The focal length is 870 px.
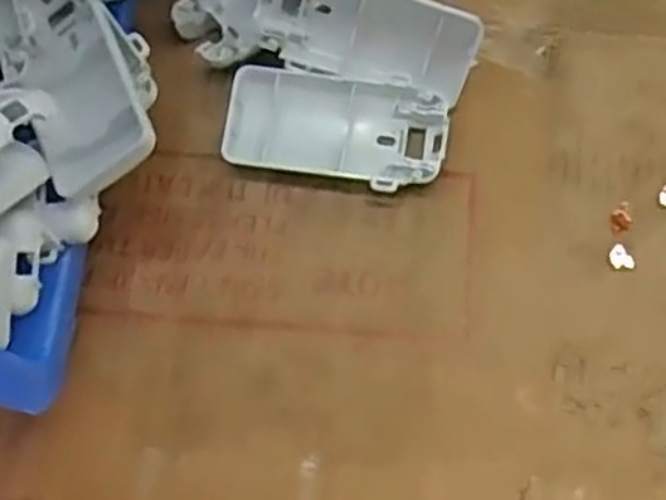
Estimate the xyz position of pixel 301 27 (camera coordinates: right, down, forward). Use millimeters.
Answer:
(-14, -99, 387)

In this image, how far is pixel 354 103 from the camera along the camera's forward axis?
0.39 metres

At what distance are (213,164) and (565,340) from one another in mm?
173

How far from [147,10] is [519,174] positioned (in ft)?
0.60

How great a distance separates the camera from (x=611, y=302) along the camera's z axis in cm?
36.2

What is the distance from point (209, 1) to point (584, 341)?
0.23 metres

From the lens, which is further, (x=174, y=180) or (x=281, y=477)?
(x=174, y=180)

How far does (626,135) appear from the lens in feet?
1.26

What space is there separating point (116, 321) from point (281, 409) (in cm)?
8.1

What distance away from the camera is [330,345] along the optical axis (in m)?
0.36

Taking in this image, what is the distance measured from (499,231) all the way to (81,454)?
19.6 centimetres

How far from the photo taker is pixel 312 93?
0.39 metres

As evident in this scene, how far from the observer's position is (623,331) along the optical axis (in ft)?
1.18

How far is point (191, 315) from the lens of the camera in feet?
1.22

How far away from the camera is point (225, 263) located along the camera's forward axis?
0.38 m

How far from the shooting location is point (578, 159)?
0.38 meters

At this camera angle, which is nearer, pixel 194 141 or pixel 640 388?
pixel 640 388

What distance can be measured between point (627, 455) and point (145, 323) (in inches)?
8.14

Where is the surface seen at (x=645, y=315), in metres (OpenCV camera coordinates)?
(0.132, 0.028, 0.359)

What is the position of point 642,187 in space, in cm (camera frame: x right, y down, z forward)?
(13.7, -2.8, 37.5)
